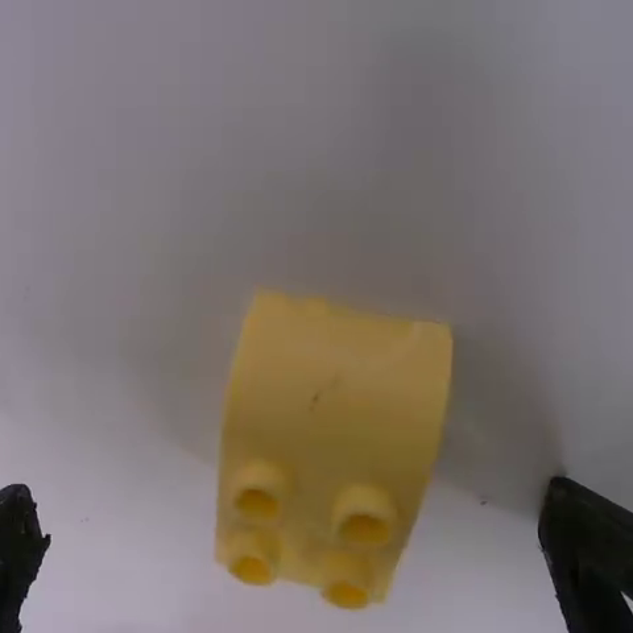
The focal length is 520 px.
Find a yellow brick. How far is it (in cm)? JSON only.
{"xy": [327, 409], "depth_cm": 7.5}
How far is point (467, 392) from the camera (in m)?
0.089
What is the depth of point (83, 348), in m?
0.102
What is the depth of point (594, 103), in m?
0.065
